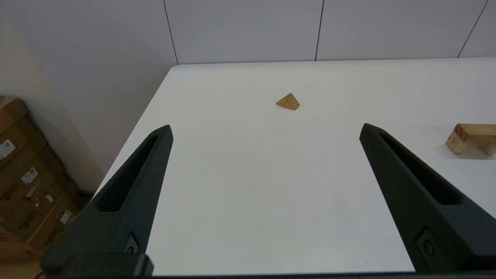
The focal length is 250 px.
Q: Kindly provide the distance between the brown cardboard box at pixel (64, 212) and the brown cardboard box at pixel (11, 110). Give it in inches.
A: About 20.2 inches, straight-line.
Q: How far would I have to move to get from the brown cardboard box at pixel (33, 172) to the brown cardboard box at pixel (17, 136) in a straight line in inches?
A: Around 6.1 inches.
